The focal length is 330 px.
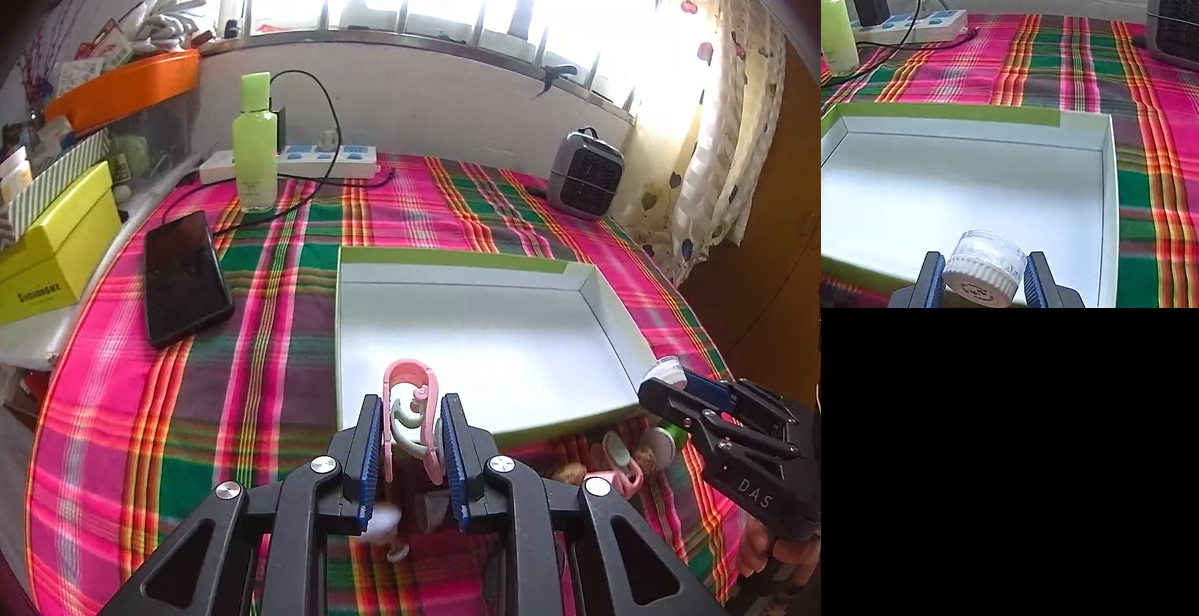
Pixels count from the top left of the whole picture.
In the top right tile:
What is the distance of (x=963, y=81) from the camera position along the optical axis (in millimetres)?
349

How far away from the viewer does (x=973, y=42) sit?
436 millimetres

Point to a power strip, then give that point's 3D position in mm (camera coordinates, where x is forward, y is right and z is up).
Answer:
[920, 24], at (449, -130, 197)

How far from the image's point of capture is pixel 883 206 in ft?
0.729

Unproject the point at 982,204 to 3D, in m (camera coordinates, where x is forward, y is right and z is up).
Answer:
(0.221, -0.019, -0.035)

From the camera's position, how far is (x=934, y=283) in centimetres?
9.2

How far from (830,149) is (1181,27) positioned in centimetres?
40.8

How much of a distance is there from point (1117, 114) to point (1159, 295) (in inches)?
6.99

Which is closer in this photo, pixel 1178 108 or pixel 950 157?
pixel 950 157

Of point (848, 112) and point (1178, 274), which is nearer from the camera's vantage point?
point (1178, 274)

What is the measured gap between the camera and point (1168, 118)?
28.7 cm

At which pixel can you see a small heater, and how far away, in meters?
(1192,16), 0.320 meters

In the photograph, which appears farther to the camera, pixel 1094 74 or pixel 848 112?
pixel 1094 74

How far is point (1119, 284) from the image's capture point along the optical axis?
6.76 inches

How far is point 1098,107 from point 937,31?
0.870 ft

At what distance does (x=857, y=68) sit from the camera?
411 mm

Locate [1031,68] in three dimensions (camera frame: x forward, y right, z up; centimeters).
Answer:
(36.3, 2.5, 9.7)

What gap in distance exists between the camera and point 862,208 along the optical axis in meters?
0.222

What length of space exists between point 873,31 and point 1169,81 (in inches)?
16.87
